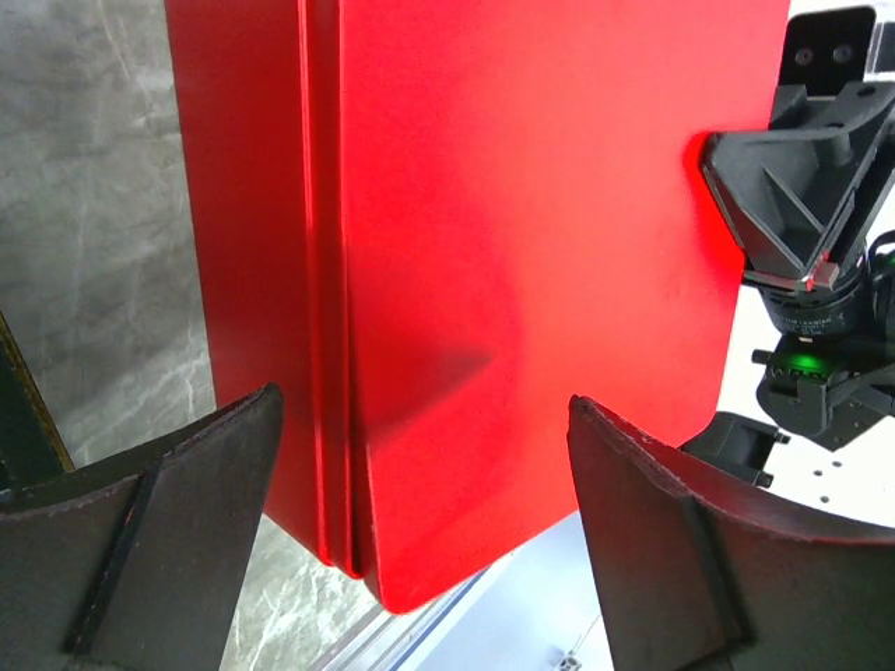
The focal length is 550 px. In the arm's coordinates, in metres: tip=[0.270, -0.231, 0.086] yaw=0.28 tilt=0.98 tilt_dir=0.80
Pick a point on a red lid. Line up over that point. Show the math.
Red lid: pixel (532, 210)
Where the gripper would land: (423, 404)
Error right in the image ~ 0.040 m
Error up in the image ~ 0.047 m
Image right, in the arm's axes = (cos(yaw), sin(yaw)) = (cos(0.28), sin(0.28)) = (0.961, 0.276)
Image up, in the arm's axes = (-sin(yaw), cos(yaw)) = (-0.276, 0.961)
Move = error right * image right + error up * image up = 0.040 * (0.961, 0.276) + 0.047 * (-0.276, 0.961) = (0.025, 0.056) m
Target = tip + move = (0.270, -0.231) + (0.025, 0.056) = (0.295, -0.175) m
Distance to move = sqrt(0.025**2 + 0.056**2) = 0.061 m
Lined up before moving (within 0.02 m)? 0.061 >= 0.02, so no
